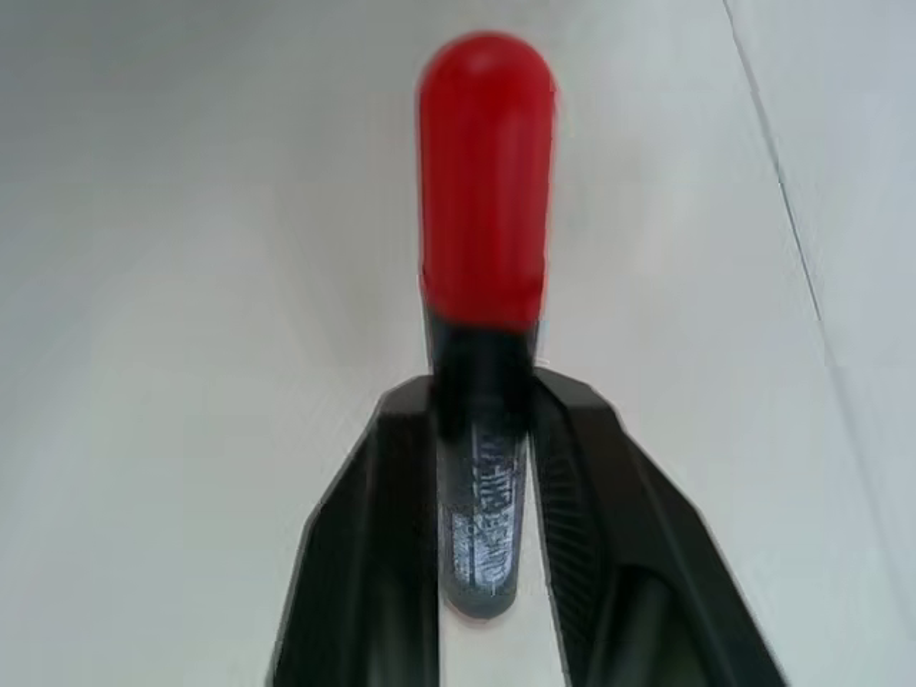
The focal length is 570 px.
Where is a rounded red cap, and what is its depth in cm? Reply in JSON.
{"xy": [488, 85], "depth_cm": 6.5}
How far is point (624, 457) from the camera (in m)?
0.068
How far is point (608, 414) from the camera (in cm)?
7.5
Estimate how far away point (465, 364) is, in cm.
8.4
